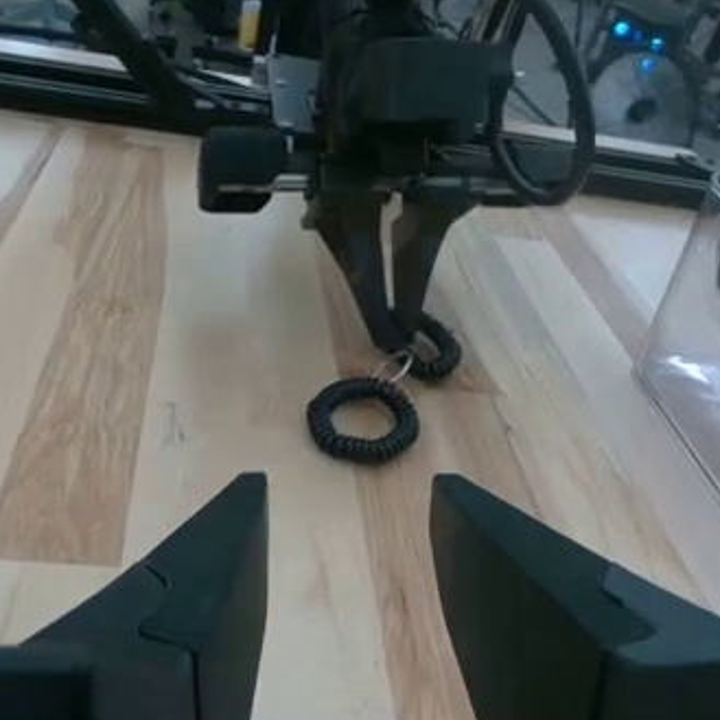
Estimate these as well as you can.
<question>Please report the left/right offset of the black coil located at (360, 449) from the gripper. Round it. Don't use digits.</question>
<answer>two centimetres right</answer>
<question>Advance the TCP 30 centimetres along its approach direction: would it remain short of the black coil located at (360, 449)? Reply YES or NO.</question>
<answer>NO</answer>
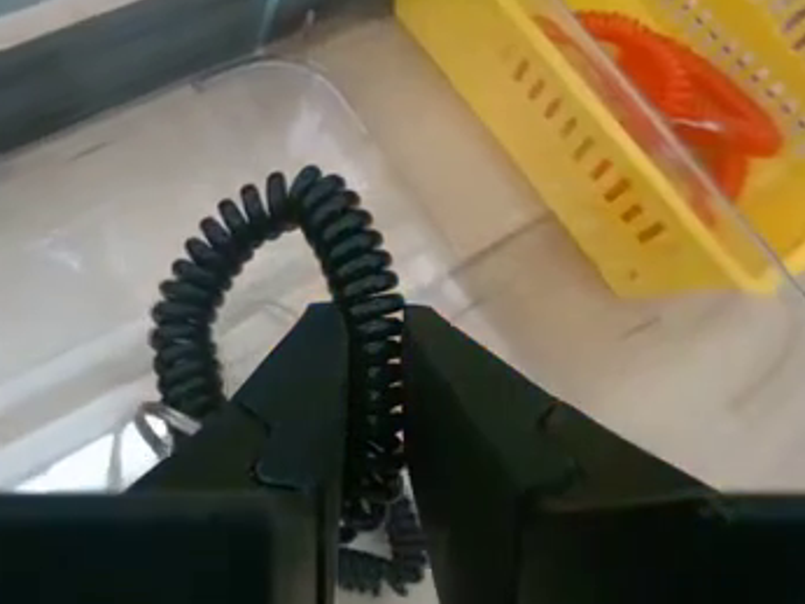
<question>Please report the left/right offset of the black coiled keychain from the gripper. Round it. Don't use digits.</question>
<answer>one centimetre left</answer>
